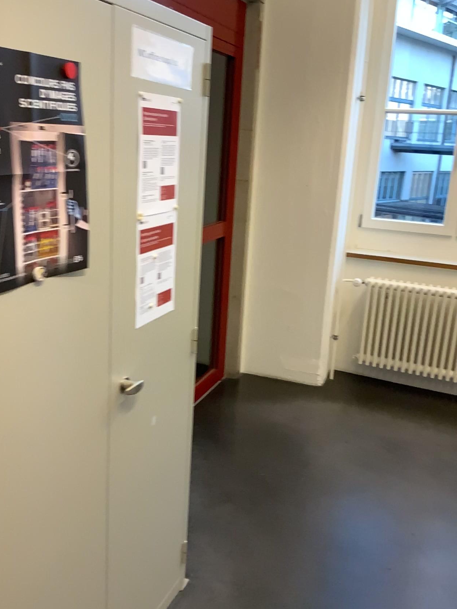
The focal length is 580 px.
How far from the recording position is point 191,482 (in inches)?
109

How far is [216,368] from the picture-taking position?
388 cm

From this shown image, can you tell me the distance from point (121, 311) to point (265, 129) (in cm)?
253

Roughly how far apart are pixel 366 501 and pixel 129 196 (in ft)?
6.57

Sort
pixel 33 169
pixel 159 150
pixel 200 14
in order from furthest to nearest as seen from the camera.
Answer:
pixel 200 14
pixel 159 150
pixel 33 169

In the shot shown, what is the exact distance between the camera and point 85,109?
116cm

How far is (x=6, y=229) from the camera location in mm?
1018

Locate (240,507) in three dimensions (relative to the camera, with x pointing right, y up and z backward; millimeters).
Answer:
(54, -901, -2619)

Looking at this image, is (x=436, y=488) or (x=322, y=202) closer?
(x=436, y=488)

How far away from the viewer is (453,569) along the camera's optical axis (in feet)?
7.64

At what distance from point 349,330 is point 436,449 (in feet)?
3.49

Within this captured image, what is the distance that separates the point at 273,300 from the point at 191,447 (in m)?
1.24

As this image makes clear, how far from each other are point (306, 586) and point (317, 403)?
5.31 ft

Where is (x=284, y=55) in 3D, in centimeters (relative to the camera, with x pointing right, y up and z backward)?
(34, 151, -347)

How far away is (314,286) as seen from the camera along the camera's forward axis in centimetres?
379

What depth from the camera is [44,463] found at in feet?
4.09

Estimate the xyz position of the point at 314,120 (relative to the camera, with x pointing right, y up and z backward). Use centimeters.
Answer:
(53, 113, -353)

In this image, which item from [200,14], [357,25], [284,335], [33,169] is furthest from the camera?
[284,335]

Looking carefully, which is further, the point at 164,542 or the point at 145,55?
the point at 164,542

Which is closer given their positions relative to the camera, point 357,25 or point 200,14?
point 200,14

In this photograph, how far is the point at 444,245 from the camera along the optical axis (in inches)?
154

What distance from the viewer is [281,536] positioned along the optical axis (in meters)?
2.44

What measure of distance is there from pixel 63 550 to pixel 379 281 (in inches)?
117
